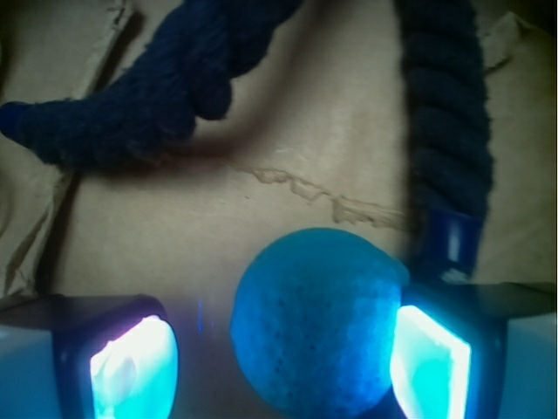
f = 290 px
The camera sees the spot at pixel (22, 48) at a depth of 0.084 m.
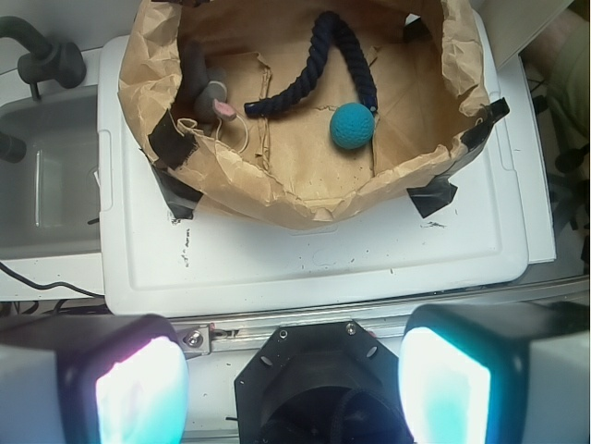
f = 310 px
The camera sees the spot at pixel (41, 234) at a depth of 0.361 m.
